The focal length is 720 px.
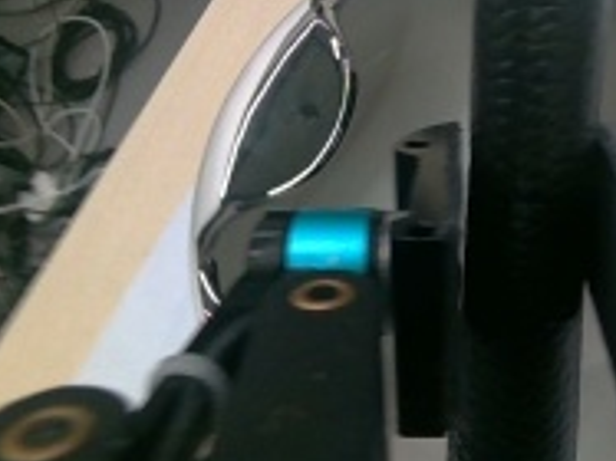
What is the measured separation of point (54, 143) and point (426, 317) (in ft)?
4.777

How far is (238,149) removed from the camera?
14.8cm

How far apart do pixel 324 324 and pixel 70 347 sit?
0.977 feet

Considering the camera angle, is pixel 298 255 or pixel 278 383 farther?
pixel 298 255

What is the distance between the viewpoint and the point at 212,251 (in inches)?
6.11

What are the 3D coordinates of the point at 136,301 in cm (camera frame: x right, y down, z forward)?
(-6.8, 2.9, 32.1)

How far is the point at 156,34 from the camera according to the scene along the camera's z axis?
1390mm

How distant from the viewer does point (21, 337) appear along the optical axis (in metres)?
0.377

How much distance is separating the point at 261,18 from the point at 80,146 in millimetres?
1143

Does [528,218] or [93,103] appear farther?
[93,103]

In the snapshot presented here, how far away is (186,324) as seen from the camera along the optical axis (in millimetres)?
303

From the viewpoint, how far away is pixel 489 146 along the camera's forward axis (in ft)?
0.326

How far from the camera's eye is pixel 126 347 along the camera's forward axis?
0.317 m

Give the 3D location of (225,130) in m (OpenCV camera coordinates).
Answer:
(-0.016, -0.021, 0.151)

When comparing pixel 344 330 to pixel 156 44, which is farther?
pixel 156 44

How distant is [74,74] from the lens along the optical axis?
1473 mm

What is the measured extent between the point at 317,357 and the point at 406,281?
0.062 ft
